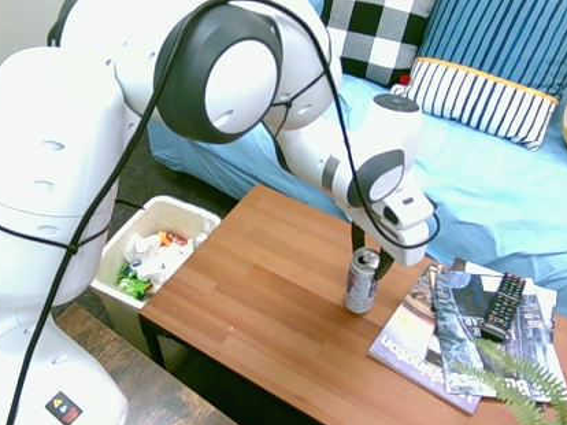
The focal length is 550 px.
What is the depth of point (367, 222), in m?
0.923
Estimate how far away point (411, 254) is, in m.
0.847
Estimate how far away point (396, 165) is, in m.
0.746
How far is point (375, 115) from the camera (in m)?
0.758
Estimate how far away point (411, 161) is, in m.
0.804
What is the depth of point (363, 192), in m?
0.739
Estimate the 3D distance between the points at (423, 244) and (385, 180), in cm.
16.2
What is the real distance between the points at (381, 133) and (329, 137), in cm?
7.1
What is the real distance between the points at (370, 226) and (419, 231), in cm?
10.1
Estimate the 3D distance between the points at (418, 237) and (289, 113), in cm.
38.2
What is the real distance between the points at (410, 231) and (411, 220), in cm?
2.2
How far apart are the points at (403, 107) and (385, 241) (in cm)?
23.7
